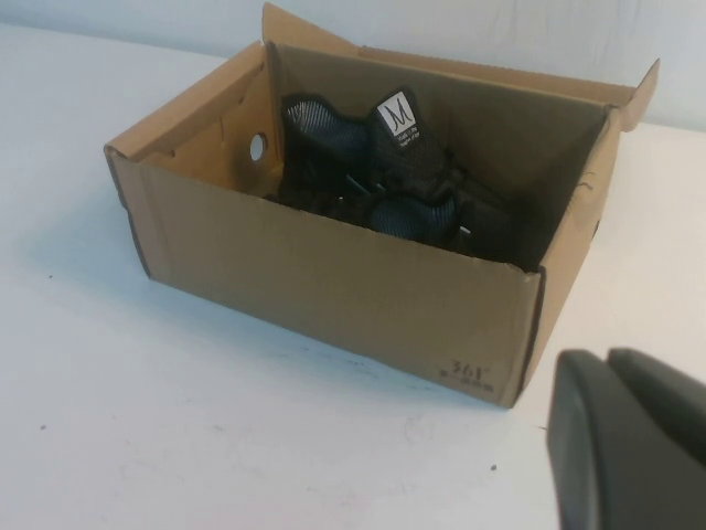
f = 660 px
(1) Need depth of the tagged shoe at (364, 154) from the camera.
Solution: 0.547m
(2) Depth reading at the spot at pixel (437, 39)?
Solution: 0.751m
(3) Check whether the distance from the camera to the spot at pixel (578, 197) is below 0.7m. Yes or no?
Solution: yes
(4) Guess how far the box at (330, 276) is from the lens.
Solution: 0.444m
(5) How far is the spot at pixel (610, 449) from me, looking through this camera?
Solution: 0.082m
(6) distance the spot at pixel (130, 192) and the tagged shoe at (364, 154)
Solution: 0.187m
